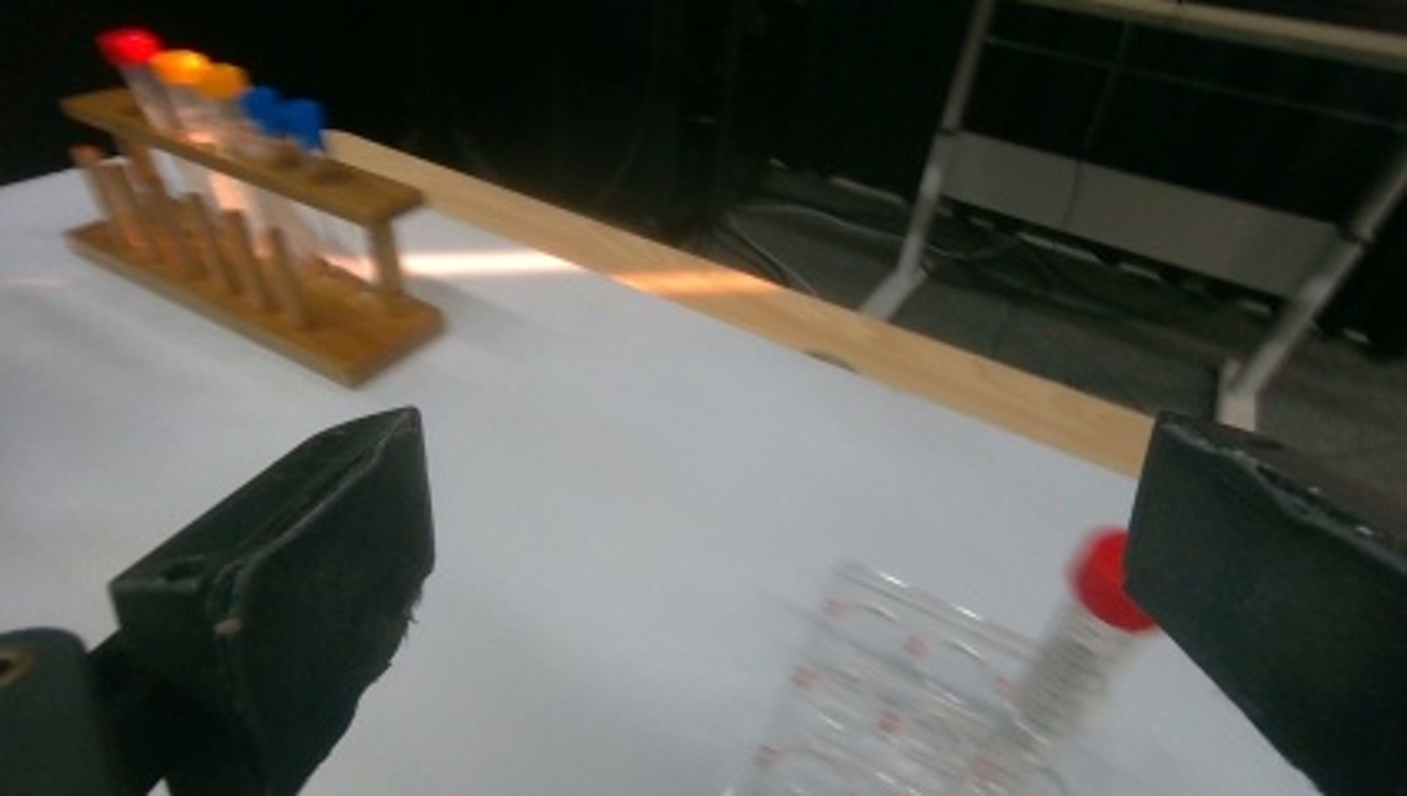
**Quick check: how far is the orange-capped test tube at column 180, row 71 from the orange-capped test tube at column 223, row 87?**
3.2 cm.

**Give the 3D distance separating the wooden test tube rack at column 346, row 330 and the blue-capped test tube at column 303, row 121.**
10.5 cm.

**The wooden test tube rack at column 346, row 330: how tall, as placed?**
8.6 cm.

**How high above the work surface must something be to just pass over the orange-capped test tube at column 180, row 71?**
12.6 cm.

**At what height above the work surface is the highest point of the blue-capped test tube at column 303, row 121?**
12.2 cm.

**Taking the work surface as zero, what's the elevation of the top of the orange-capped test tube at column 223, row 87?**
12.4 cm.

